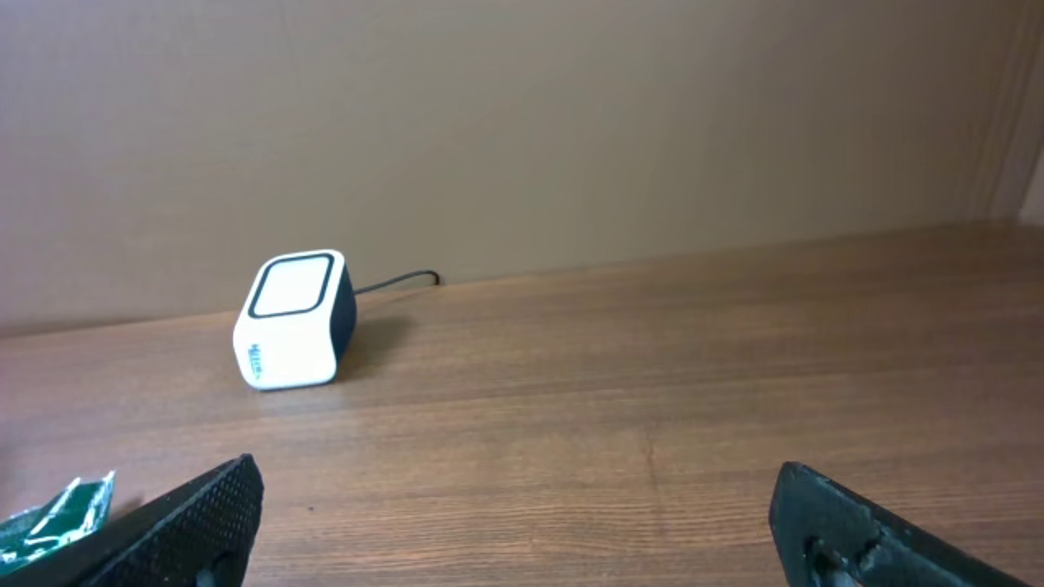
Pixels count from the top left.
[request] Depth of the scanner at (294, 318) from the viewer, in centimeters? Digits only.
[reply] 46.4
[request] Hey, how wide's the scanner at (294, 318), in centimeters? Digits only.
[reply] 10.5
